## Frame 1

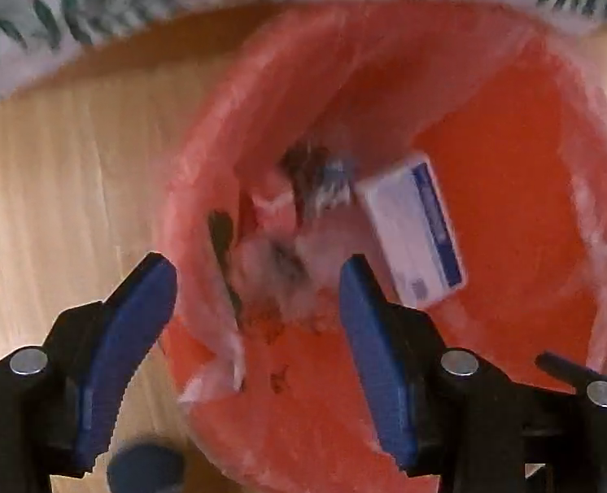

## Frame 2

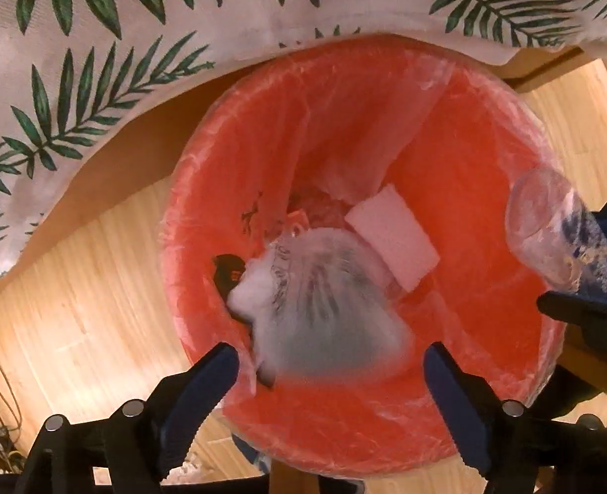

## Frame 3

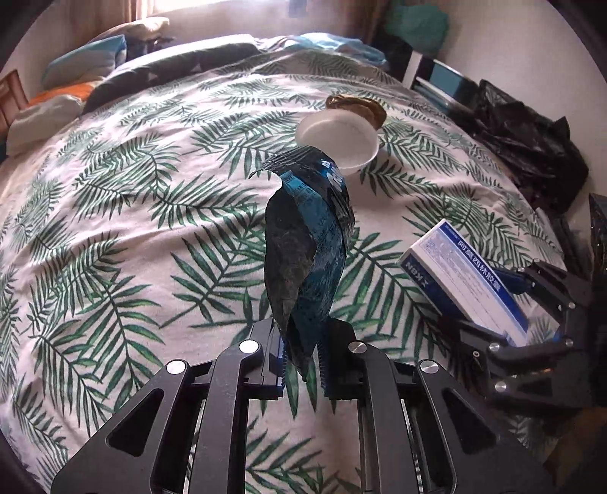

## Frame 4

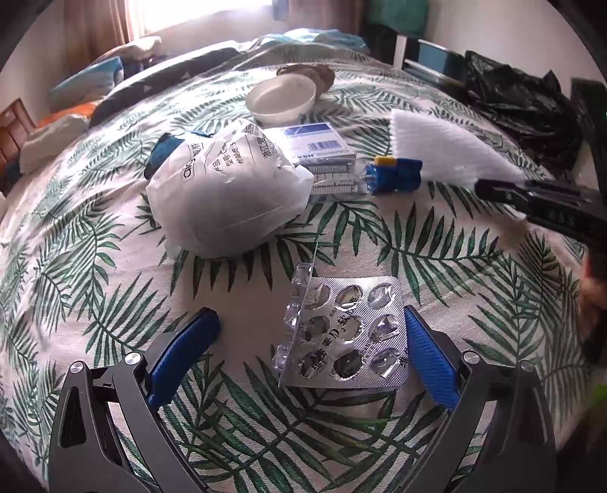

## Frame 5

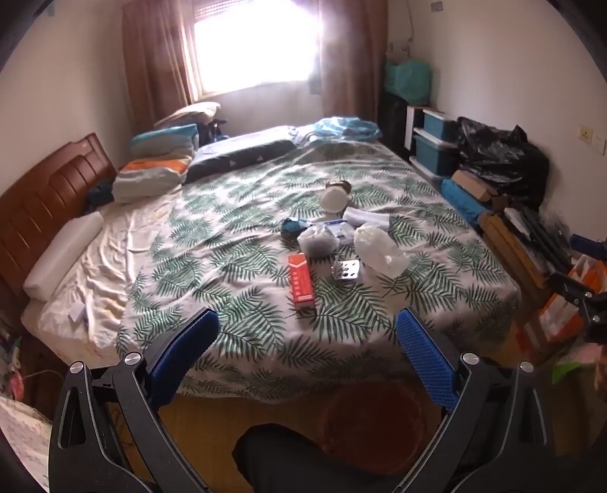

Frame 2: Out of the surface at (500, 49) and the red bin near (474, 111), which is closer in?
surface at (500, 49)

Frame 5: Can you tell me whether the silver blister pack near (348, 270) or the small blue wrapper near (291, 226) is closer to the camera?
silver blister pack

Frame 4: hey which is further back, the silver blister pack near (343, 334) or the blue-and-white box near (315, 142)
blue-and-white box

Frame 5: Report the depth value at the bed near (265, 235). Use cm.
66.9

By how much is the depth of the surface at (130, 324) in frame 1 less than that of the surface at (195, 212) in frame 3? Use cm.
9.0

